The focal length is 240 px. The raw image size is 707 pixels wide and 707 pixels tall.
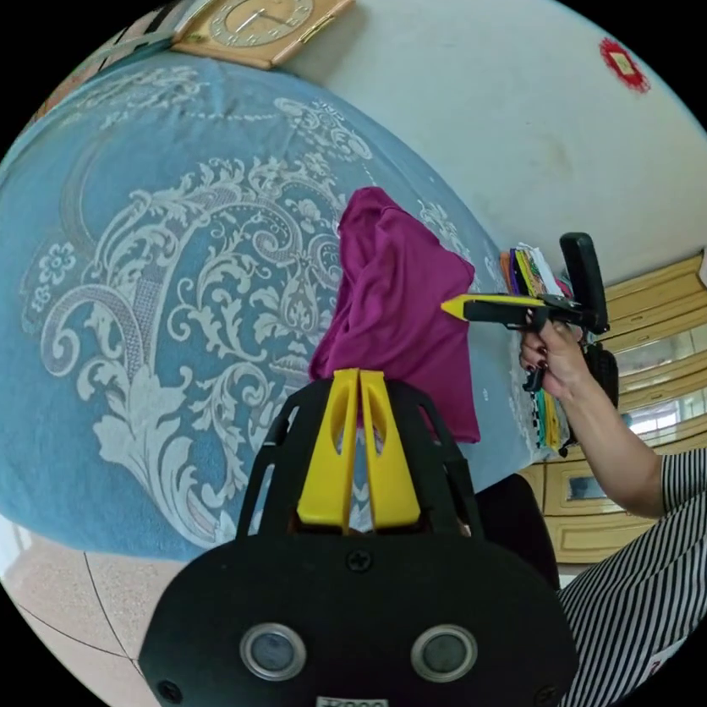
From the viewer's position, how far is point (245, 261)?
1.107ft

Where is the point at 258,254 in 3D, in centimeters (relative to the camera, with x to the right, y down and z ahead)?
(-15.2, -16.1, 35.5)

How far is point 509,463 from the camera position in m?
0.760

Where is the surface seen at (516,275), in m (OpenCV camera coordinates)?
(1.118, -0.575, 1.396)

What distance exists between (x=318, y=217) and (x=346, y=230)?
68 mm

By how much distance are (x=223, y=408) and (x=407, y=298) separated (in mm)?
428

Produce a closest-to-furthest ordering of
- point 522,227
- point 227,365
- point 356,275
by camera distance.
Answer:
point 227,365 → point 356,275 → point 522,227

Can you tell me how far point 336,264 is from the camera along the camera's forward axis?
0.462 m

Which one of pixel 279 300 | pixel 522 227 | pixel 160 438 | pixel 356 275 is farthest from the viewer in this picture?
pixel 522 227

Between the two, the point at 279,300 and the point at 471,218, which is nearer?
the point at 279,300

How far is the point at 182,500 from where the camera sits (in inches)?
7.38

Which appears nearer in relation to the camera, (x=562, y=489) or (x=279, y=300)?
(x=279, y=300)

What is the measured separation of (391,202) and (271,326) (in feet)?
1.558

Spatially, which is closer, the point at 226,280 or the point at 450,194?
the point at 226,280

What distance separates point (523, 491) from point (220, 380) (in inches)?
41.82

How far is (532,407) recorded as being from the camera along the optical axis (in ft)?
3.644

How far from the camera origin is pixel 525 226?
59.40 inches

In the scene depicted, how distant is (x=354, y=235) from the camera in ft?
1.582

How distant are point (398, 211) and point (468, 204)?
4.532ft

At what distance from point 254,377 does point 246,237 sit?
9.19 inches

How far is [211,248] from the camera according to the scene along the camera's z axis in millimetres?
306

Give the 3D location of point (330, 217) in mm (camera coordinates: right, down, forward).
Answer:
(-53, -309, 499)

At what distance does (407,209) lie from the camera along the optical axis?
0.767 metres
